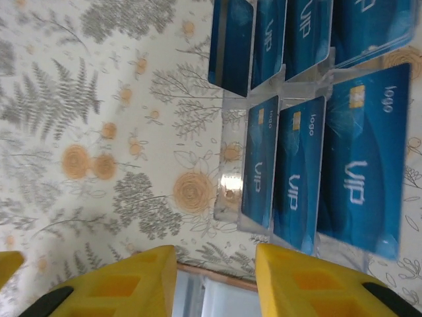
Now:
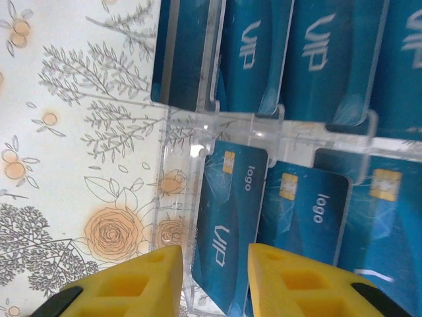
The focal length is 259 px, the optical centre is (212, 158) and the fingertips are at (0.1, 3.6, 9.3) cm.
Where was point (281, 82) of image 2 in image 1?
[283, 49]
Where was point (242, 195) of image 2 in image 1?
[268, 134]
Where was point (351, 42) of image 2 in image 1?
[321, 10]
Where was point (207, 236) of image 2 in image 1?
[251, 175]
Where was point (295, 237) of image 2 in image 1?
[301, 153]
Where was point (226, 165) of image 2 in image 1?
[259, 119]
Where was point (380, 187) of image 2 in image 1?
[354, 99]
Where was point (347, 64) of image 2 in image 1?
[318, 24]
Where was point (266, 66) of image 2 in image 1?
[276, 43]
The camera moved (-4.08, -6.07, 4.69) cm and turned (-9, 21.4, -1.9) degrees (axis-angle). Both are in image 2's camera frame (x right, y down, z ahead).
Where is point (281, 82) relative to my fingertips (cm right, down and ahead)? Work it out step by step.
In image 1: (283, 49)
Lens distortion: small
With the camera's turn undone = (283, 49) rotated by (9, -21.4, 1.9) degrees = (190, 3)
Disparity in x = 190 - 281 = -91 px
Pixels from centre = 190 - 212 = -22 px
Depth = (focal length * move right - pixels from centre * move ahead) / disparity = (259 * (-4.08) - (-22) * 4.69) / (-91) = (-1056.72 - (-103.18)) / (-91) = -953.54 / (-91) = 10.5 cm
Right of the camera = (x - centre x) * depth / focal length = (281 - 212) * 10.5 / 259 = 2.8 cm
Down from the camera = (y - centre y) * depth / focal length = (82 - 158) * 10.5 / 259 = -3.1 cm
From the fingertips = (right, down, depth) - fingertips = (2.8, -3.1, 10.5) - (0.1, 3.6, 9.3) = (2.7, -6.7, 1.2) cm
Is that point where the fingertips would close? no
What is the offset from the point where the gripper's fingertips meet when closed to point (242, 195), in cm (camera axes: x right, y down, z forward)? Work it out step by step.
In image 1: (268, 134)
Lens distortion: small
With the camera's turn undone = (268, 134) rotated by (9, -21.4, 1.9) degrees = (172, 92)
Disparity in y = 92 - 195 = -103 px
Pixels from centre = 92 - 158 = -66 px
Depth = (focal length * move down - pixels from centre * move ahead) / disparity = (259 * (-6.07) - (-66) * 4.69) / (-103) = (-1572.13 - (-309.54)) / (-103) = -1262.59 / (-103) = 12.3 cm
Right of the camera = (x - centre x) * depth / focal length = (242 - 212) * 12.3 / 259 = 1.4 cm
Down from the camera = (y - centre y) * depth / focal length = (195 - 158) * 12.3 / 259 = 1.8 cm
From the fingertips = (right, down, depth) - fingertips = (1.4, 1.8, 12.3) - (0.1, 3.6, 9.3) = (1.3, -1.8, 3.0) cm
Is that point where the fingertips would close? no
